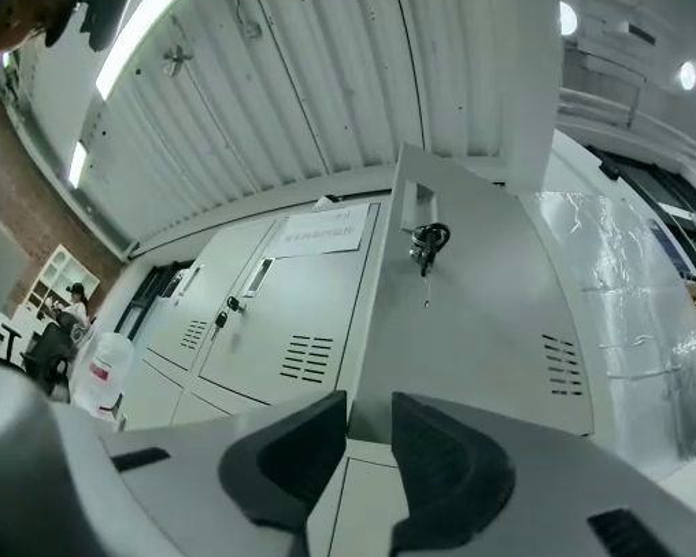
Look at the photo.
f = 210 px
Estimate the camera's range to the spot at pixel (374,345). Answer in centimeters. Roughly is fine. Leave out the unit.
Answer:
12
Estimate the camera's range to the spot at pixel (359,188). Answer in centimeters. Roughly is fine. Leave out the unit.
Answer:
140
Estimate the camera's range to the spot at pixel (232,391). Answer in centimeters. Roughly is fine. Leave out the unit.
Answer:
27
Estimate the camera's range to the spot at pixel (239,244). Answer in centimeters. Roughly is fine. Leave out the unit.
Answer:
54
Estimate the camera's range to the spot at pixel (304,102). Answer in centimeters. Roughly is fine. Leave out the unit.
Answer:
115
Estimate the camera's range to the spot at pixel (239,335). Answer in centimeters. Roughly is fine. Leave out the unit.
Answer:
33
